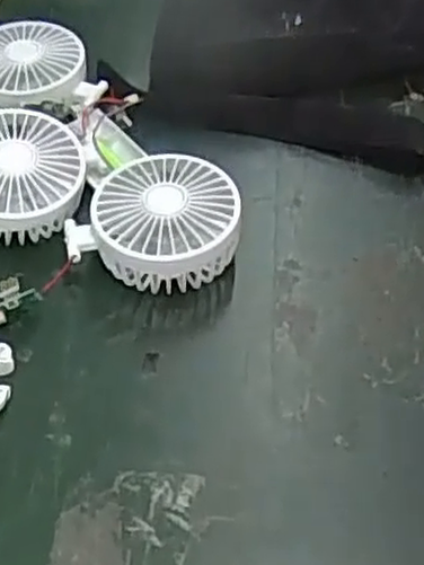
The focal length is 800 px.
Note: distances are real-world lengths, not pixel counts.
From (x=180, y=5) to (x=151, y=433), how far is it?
1.054ft

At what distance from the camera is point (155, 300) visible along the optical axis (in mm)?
475

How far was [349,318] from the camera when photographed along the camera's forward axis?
0.47 m

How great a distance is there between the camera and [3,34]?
0.58 metres

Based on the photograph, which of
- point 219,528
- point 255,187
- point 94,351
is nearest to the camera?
point 219,528

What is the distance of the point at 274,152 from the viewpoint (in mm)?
562

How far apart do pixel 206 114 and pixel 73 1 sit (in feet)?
0.56

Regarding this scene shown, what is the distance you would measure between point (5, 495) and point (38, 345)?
0.09 metres

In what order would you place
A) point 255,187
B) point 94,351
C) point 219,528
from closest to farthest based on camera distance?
1. point 219,528
2. point 94,351
3. point 255,187

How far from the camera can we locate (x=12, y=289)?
0.45 metres

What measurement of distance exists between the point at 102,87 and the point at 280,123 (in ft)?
0.43

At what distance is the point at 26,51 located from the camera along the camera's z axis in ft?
1.82

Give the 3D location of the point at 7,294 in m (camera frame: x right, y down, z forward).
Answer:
(-0.117, 0.007, 0.452)

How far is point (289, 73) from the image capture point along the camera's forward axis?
1.927 feet

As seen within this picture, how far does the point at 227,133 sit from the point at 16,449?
27.1cm

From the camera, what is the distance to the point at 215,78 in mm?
576

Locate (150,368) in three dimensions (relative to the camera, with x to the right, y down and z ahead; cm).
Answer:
(-3.4, 4.7, 44.9)

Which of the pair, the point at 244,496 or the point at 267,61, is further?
the point at 267,61

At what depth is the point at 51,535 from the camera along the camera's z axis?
1.273ft

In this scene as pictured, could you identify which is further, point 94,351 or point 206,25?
point 206,25

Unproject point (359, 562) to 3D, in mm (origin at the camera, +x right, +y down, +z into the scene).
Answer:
(66, 126, 380)

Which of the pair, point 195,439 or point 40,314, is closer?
point 195,439

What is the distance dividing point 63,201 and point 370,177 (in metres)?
0.21
